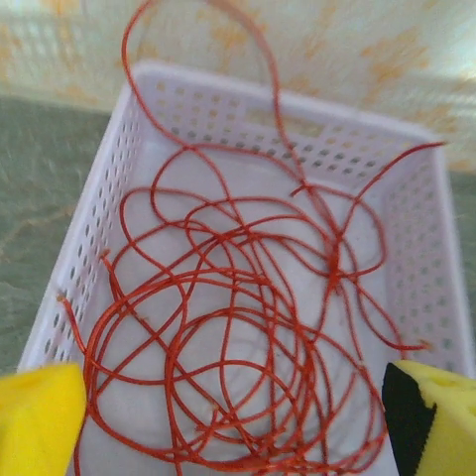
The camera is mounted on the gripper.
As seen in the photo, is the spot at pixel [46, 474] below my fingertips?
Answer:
Yes.
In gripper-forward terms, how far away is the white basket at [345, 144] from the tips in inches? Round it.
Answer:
The approach depth from the fingertips to the white basket at [345, 144] is about 11 in.
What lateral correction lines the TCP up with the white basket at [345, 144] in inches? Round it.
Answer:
Seen from the wrist camera, the white basket at [345, 144] is offset from the fingertips by 4 in right.
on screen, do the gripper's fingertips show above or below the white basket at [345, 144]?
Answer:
The gripper's fingertips appear below the white basket at [345, 144] in the image.
